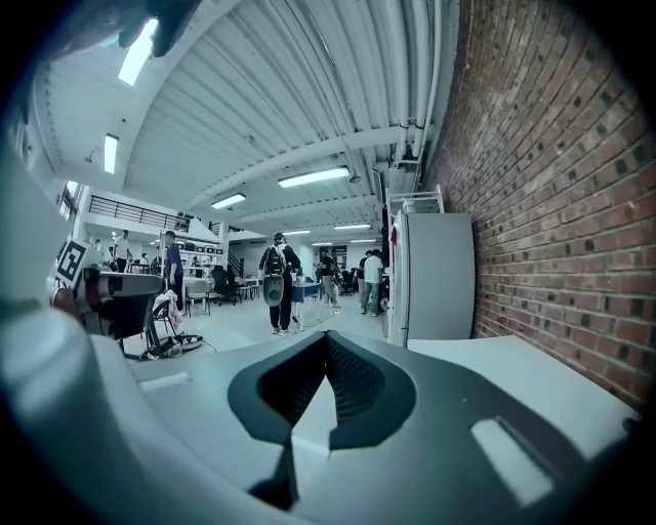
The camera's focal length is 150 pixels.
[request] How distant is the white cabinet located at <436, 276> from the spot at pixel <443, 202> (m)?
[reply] 1.107 m
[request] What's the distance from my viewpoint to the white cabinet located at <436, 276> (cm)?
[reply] 92.5 cm
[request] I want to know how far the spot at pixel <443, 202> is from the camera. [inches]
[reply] 58.6 in
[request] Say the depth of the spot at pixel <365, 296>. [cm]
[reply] 353.6 cm
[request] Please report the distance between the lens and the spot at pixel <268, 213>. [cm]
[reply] 447.0 cm
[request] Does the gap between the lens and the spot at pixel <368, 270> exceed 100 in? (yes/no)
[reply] yes
